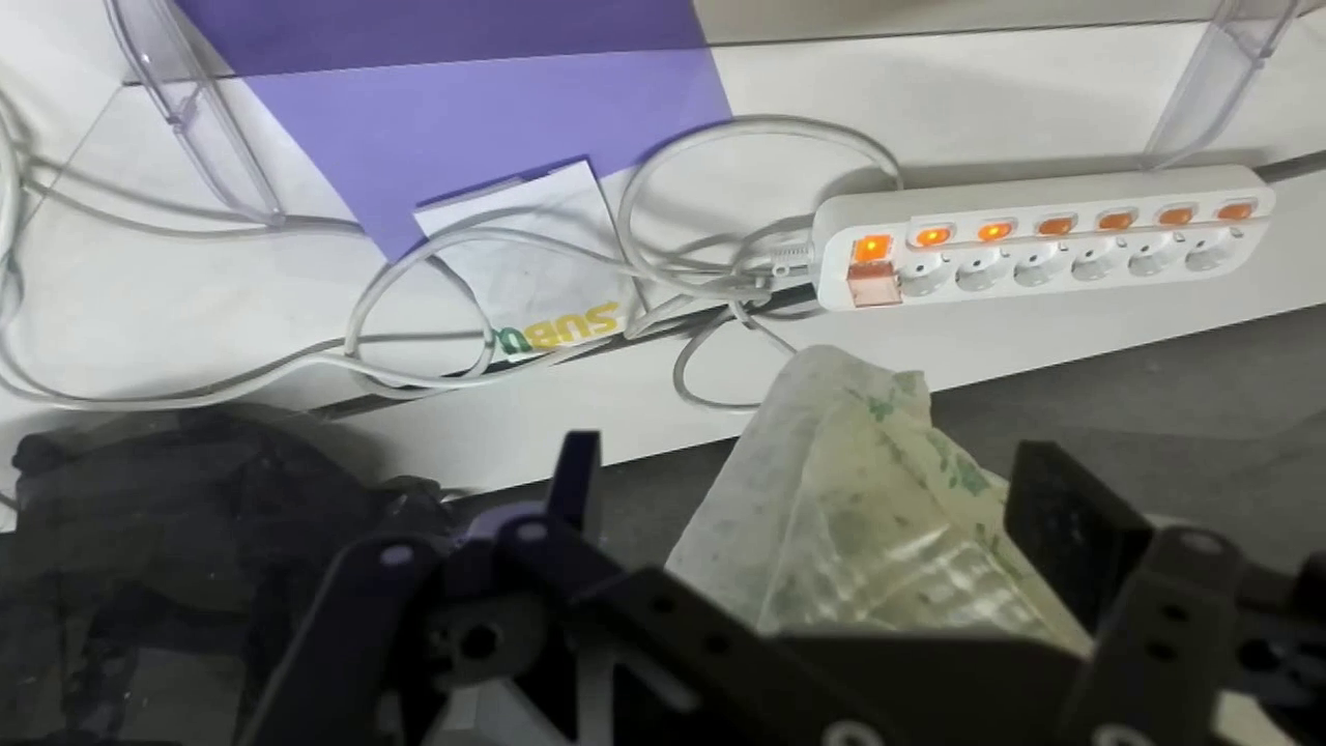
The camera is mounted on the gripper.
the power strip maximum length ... 318 millimetres
